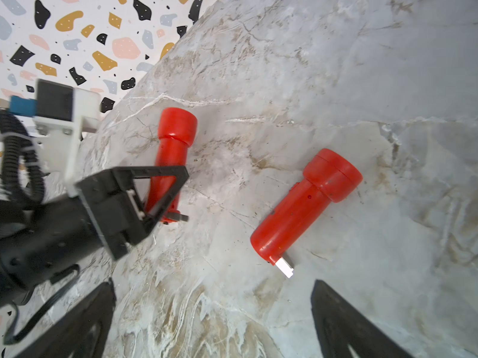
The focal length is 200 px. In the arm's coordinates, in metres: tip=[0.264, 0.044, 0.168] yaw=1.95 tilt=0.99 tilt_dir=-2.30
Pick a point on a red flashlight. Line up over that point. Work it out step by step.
Red flashlight: at (333, 177)
Spot straight below the gripper: (294, 277)
Error right in the image ≈ 0.055 m
Error up in the image ≈ 0.080 m
Image right, in the arm's axes = (cos(yaw), sin(yaw)) = (cos(1.95), sin(1.95)) = (-0.370, 0.929)
Image up, in the arm's axes = (-sin(yaw), cos(yaw)) = (-0.929, -0.370)
Move = error right × image right + error up × image up = 0.055 × (-0.370, 0.929) + 0.080 × (-0.929, -0.370) = (-0.095, 0.021) m
New position = tip + move = (0.264, 0.044) + (-0.095, 0.021) = (0.169, 0.065) m
Distance to move = √((-0.095)² + 0.021²) = 0.097 m
Lined up before the move (within 0.02 m)? 0.097 ≥ 0.02, so no
